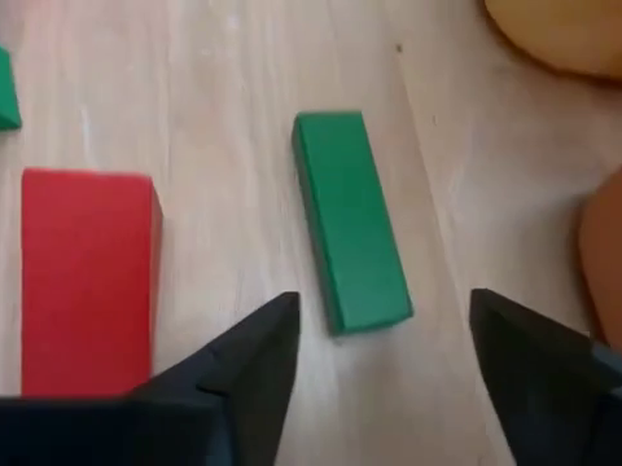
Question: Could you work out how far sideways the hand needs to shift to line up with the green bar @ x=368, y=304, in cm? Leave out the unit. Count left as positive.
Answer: +0.3

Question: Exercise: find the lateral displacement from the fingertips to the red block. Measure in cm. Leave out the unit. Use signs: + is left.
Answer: +7.4

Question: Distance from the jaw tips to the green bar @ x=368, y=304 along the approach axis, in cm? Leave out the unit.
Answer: 1.3

